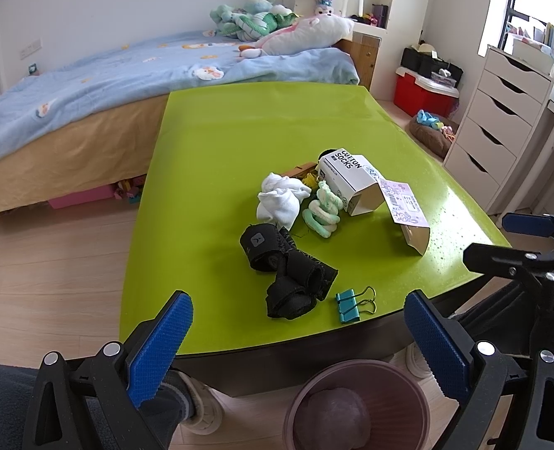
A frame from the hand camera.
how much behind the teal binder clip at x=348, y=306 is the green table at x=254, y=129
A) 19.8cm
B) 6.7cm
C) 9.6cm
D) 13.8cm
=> A)
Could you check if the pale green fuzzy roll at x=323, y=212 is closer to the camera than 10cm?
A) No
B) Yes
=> A)
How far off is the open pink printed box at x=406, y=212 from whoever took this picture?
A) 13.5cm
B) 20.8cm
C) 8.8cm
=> B)
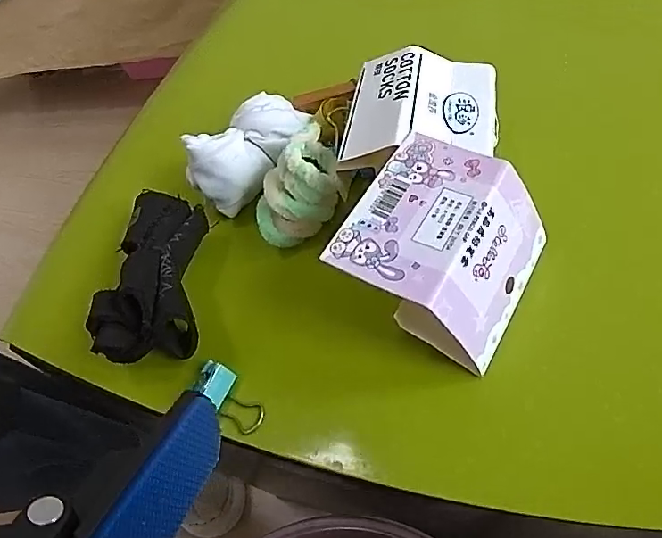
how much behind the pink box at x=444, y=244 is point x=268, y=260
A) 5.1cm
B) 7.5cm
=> B)
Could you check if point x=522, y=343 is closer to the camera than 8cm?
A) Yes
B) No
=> B)
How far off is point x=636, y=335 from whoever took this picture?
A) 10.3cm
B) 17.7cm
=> B)
